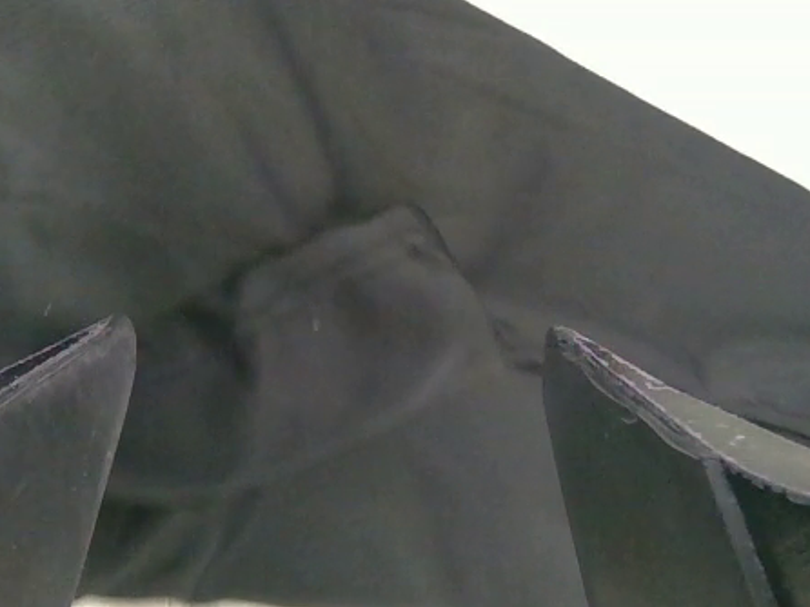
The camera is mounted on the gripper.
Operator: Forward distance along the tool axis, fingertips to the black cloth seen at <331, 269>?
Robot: 6 cm from the fingertips.
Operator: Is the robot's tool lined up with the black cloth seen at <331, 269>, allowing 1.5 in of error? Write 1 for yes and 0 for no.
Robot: 0
